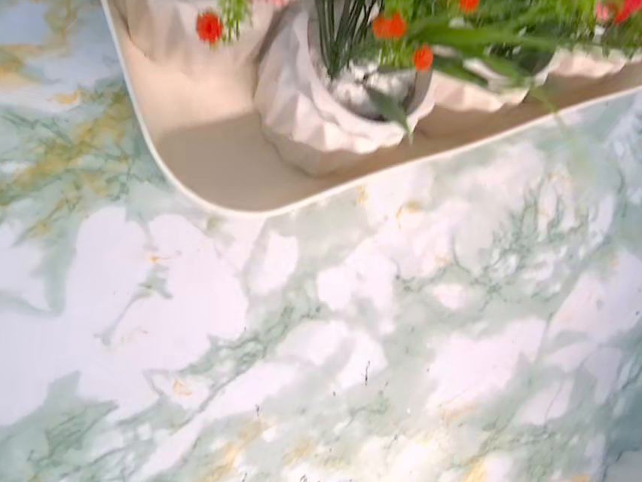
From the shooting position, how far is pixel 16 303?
0.269 metres

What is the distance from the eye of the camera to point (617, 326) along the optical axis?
0.417 meters

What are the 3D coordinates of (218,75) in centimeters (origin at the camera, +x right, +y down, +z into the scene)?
(-6.2, -9.4, 30.8)

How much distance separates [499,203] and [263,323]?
0.200 meters

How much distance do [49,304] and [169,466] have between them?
0.109 m

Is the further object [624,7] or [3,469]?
[3,469]

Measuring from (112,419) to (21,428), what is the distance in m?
0.044

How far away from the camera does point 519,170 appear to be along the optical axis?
1.289 feet

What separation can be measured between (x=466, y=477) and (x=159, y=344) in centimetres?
23.2

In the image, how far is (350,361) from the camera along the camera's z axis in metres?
0.333

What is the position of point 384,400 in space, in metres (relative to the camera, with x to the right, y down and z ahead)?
(0.044, 0.101, 0.340)

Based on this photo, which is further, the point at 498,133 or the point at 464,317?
the point at 464,317

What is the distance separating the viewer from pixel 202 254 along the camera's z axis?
0.304 m

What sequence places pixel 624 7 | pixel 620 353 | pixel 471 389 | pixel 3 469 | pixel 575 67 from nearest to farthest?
pixel 624 7 < pixel 3 469 < pixel 575 67 < pixel 471 389 < pixel 620 353

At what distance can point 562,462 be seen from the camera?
1.276ft

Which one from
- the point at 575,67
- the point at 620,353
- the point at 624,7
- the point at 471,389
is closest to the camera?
the point at 624,7

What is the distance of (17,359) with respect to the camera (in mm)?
267

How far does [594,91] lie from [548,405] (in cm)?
21.8

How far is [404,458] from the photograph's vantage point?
34.2 cm

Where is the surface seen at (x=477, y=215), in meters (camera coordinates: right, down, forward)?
(0.117, -0.018, 0.377)

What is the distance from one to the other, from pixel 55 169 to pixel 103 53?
6.8 cm

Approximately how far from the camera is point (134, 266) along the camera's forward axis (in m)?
0.290

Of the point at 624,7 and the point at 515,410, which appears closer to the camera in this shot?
the point at 624,7
